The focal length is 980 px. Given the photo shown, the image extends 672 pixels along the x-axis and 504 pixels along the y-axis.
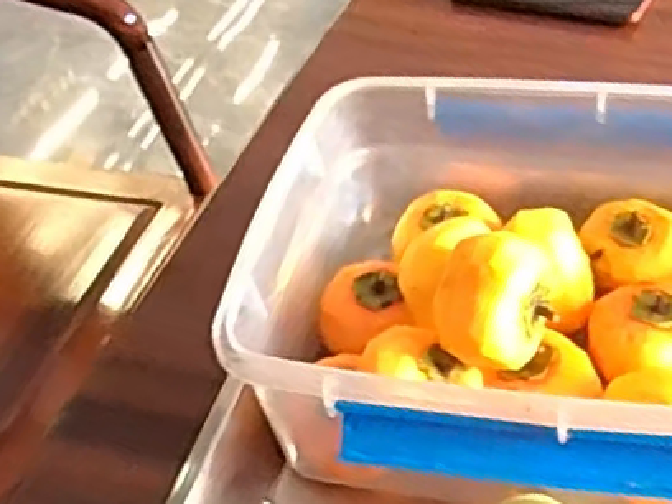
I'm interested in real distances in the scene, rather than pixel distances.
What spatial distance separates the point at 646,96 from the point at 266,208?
208 mm

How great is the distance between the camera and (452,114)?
544mm

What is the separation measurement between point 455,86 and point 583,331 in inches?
5.99

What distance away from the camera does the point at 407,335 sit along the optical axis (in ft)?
1.450

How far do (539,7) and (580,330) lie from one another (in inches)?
15.17

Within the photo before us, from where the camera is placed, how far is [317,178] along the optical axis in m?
0.535

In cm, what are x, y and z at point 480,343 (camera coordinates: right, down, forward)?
(6.3, 3.9, 41.4)

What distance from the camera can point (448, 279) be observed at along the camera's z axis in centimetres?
42.6

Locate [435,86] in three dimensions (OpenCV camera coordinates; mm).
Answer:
(57, -91, 533)

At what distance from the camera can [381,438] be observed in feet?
1.325

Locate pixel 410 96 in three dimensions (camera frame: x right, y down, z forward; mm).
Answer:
(43, -87, 539)

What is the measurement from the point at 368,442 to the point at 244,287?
89mm

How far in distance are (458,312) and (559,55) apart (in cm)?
39.9

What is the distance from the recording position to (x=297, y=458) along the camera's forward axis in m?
0.482

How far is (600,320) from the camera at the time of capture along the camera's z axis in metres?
0.484

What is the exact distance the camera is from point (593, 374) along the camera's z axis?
0.452m

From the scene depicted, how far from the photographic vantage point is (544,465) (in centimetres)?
37.9

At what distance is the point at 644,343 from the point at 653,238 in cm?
7.4
